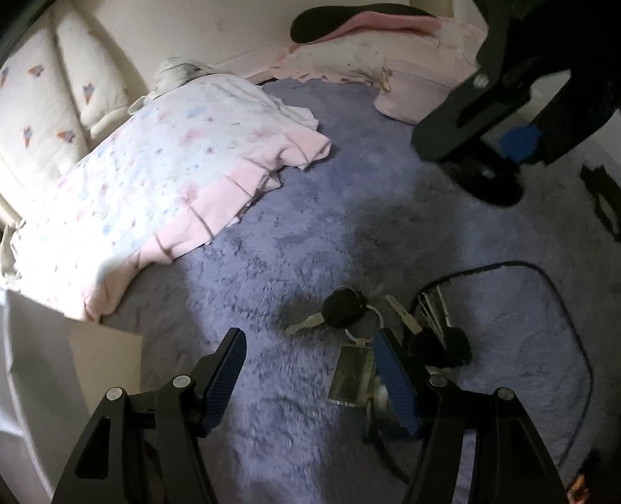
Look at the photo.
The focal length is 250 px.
In camera coordinates, the rectangular tag near x=351, y=373 has a depth of 15 cm.
From the lens, the purple shaggy rug near x=299, y=239 is about 22 cm away.
The point at x=201, y=82 is at a depth of 30 cm.
The range from the camera to the point at x=267, y=220 is 24 cm.
Straight-line distance, the rectangular tag near x=351, y=373 to the point at x=173, y=393: 12 cm.
